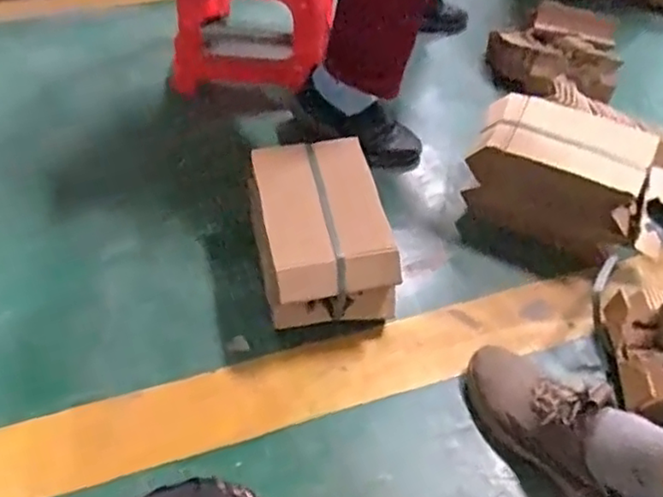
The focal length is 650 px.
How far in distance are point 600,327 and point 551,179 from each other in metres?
0.218

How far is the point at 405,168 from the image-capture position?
114.1 centimetres

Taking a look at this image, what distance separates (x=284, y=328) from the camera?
2.795 feet

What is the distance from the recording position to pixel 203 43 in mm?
1276

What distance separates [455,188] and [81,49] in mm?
934

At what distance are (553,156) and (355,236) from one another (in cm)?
34.9

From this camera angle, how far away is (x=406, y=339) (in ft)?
2.933

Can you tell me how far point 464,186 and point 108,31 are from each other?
0.883 metres

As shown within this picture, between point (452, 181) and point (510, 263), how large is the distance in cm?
17.0

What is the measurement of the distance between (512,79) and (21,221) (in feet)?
3.014

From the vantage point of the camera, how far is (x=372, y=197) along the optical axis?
887mm

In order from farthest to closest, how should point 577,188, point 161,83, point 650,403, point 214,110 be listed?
point 161,83
point 214,110
point 577,188
point 650,403

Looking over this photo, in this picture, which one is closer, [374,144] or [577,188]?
[577,188]

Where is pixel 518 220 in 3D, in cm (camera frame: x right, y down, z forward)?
(27.9, -4.2, 98.6)

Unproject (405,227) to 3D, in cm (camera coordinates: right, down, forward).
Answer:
(12.3, -3.6, 109.8)

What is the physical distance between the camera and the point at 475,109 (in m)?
1.241

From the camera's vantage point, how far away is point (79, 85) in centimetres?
134.3

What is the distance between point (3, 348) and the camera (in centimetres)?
85.3

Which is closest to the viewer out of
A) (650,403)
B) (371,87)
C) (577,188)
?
(650,403)

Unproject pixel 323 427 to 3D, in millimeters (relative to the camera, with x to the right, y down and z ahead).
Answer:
(-10, 225, 813)

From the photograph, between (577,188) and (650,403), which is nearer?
(650,403)

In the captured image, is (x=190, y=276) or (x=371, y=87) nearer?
(x=190, y=276)

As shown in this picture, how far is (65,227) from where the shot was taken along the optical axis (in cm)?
100.9
